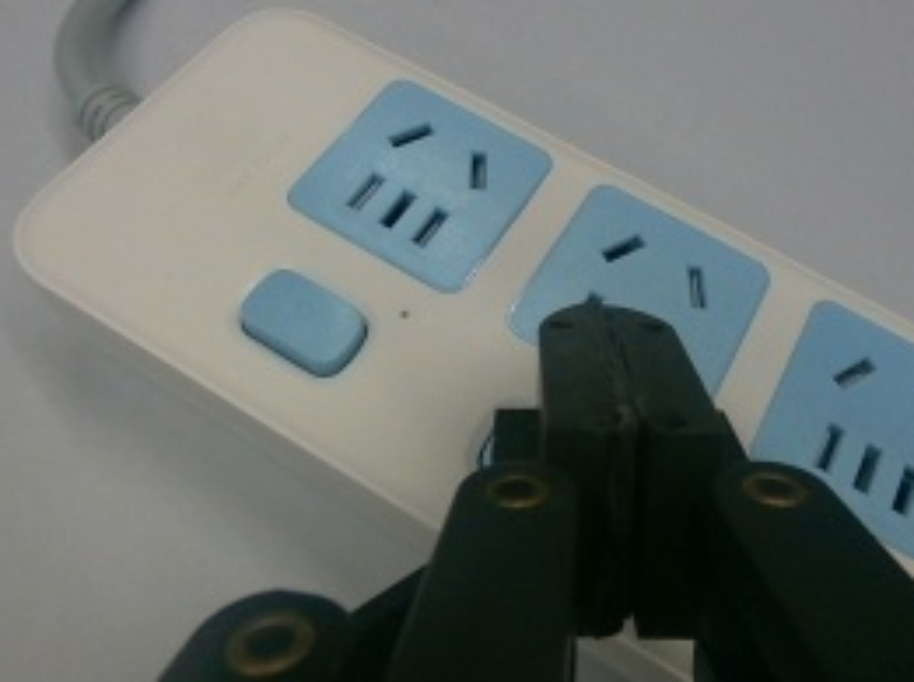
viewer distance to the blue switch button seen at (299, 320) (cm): 11.3
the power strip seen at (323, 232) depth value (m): 0.122
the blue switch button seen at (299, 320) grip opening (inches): 0.5
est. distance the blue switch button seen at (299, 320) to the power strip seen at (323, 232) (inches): 0.7
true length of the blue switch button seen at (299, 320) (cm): 1.8
